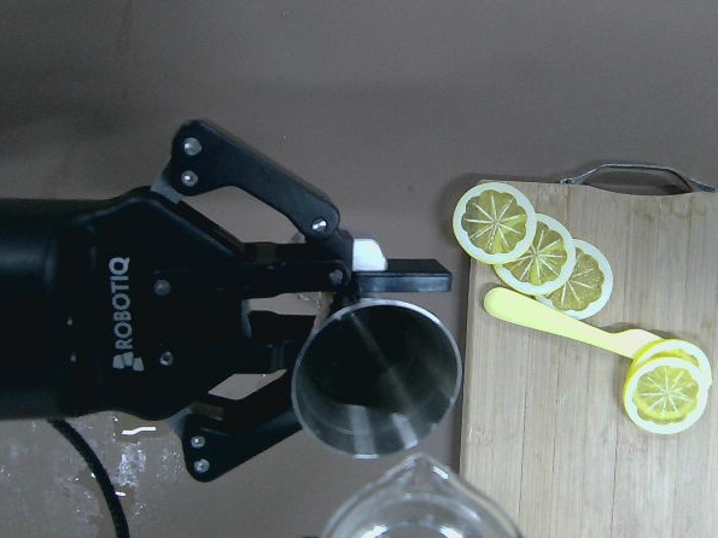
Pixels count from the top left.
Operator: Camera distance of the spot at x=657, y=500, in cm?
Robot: 39.8 centimetres
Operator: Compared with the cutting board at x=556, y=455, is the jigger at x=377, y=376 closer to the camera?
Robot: yes
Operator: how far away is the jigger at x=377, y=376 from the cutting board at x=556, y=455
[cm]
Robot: 26.7 centimetres
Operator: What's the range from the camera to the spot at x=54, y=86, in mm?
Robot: 415 millimetres
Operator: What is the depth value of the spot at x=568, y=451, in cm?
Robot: 39.8 centimetres
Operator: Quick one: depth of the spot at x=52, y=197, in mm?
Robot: 416 millimetres
